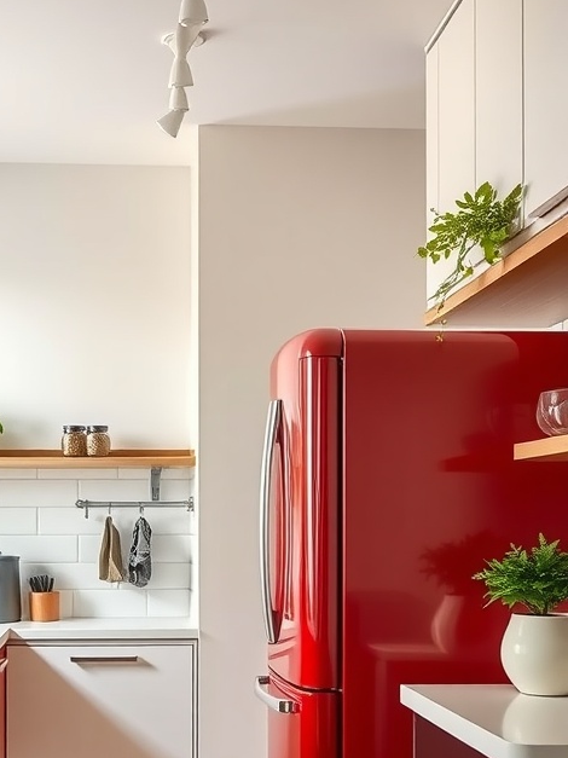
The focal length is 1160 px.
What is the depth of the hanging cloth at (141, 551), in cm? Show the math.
Opposite edges: (139, 515), (139, 588)
Physical size ≈ 27.1 cm
Size in pixels = 588 - 515 = 73 px
Depth = focal length × physical size / size in pixels = 1160 × 27.1 / 73 = 430.6 cm
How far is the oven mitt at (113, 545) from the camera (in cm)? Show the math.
Opposite edges: (110, 516), (110, 583)
Physical size ≈ 24.8 cm
Size in pixels = 583 - 516 = 67 px
Depth = focal length × physical size / size in pixels = 1160 × 24.8 / 67 = 429.4 cm
